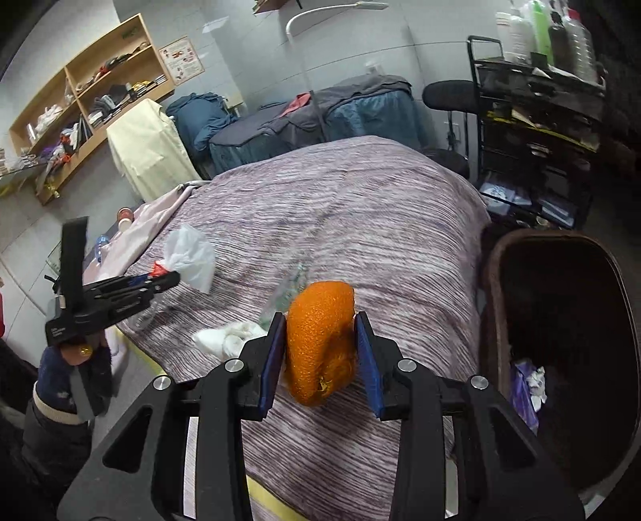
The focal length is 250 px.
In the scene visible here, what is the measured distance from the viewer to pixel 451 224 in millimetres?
207

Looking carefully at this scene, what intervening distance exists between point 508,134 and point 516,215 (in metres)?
0.20

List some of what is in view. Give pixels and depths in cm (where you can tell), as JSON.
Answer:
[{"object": "bin", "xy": [561, 361]}, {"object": "orange peel", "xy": [321, 341], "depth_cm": 10.2}]

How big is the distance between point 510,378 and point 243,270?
0.31m

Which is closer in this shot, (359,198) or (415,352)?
(415,352)

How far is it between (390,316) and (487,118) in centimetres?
59.1

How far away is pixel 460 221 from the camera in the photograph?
217mm

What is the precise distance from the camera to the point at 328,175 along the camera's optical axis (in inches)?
12.07

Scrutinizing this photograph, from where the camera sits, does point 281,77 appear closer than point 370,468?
No

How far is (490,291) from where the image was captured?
18.9 centimetres

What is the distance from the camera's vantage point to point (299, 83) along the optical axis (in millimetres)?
1537

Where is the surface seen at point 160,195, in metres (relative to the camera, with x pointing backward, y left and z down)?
(-1.305, 1.042, -0.408)

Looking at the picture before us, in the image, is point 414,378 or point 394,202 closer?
point 414,378

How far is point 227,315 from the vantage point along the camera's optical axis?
27.7 centimetres

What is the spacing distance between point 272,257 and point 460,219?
217 millimetres

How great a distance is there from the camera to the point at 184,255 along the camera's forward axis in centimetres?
25.9

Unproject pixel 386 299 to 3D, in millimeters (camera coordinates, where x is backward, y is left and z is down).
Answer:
(-164, -44, 27)

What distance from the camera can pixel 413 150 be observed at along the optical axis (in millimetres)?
317
